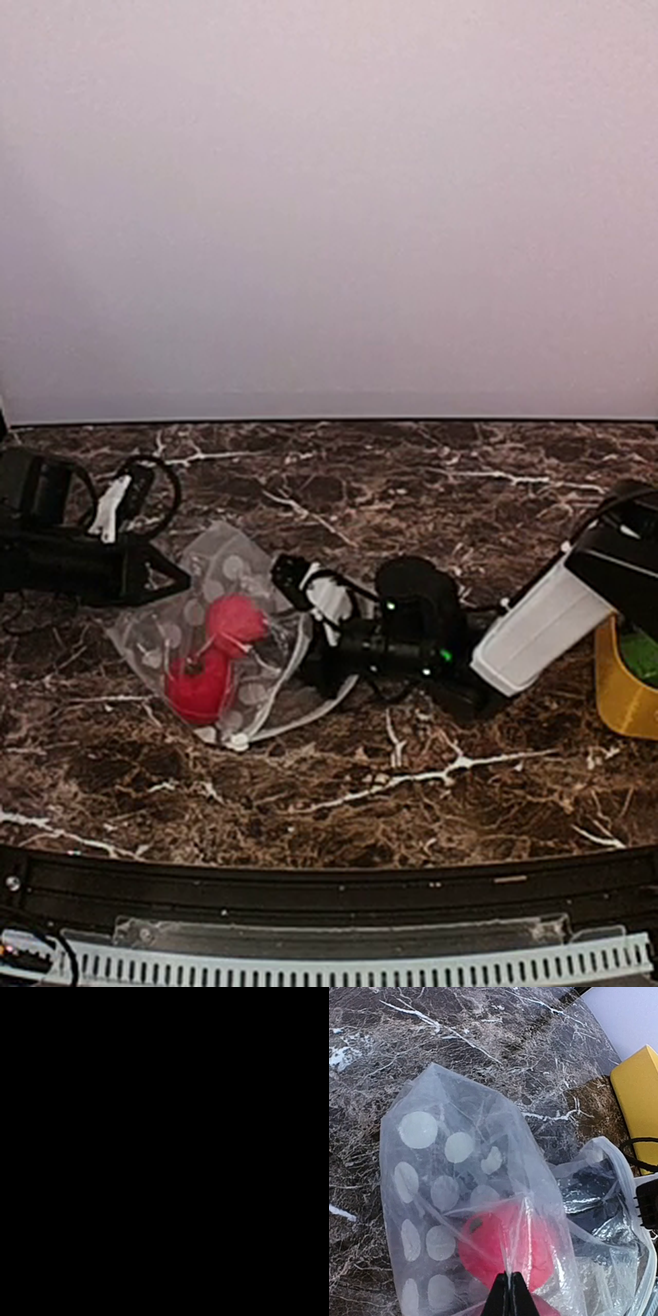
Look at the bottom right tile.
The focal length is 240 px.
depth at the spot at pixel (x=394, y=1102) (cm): 19.8
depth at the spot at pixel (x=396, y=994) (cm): 23.2
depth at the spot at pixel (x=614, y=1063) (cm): 56.1
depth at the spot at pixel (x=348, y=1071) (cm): 18.0
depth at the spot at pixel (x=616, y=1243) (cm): 18.4
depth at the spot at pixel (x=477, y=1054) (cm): 27.4
